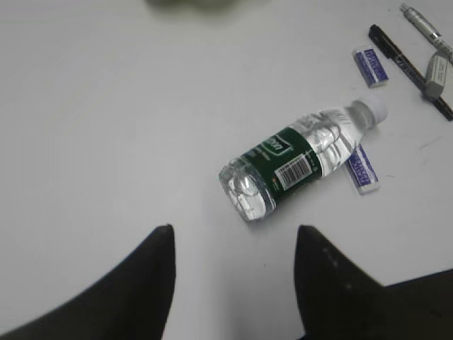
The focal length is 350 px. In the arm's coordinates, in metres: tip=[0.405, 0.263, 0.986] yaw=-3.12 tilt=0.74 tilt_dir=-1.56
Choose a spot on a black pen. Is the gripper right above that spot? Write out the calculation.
Black pen: at (376, 35)
Where the gripper would land: (227, 277)
Error right in the image ≈ 0.171 m
Error up in the image ≈ 0.267 m
Image right, in the arm's axes = (cos(yaw), sin(yaw)) = (cos(-3.12), sin(-3.12)) = (-1.000, -0.022)
Image up, in the arm's axes = (-sin(yaw), cos(yaw)) = (0.022, -1.000)
Move = error right × image right + error up × image up = 0.171 × (-1.000, -0.022) + 0.267 × (0.022, -1.000) = (-0.165, -0.271) m
Target = tip + move = (0.405, 0.263) + (-0.165, -0.271) = (0.240, -0.008) m
Length of the move = √((-0.165)² + (-0.271)²) = 0.317 m
Lined up (within 0.02 m)? 0.317 ≥ 0.02, so no
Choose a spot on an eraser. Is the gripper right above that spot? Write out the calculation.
Eraser: at (373, 74)
Where the gripper would land: (227, 277)
Error right in the image ≈ 0.159 m
Error up in the image ≈ 0.212 m
Image right, in the arm's axes = (cos(yaw), sin(yaw)) = (cos(-3.12), sin(-3.12)) = (-1.000, -0.022)
Image up, in the arm's axes = (-sin(yaw), cos(yaw)) = (0.022, -1.000)
Move = error right × image right + error up × image up = 0.159 × (-1.000, -0.022) + 0.212 × (0.022, -1.000) = (-0.154, -0.215) m
Target = tip + move = (0.405, 0.263) + (-0.154, -0.215) = (0.251, 0.048) m
Length of the move = √((-0.154)² + (-0.215)²) = 0.264 m
Lined up (within 0.02 m)? 0.264 ≥ 0.02, so no
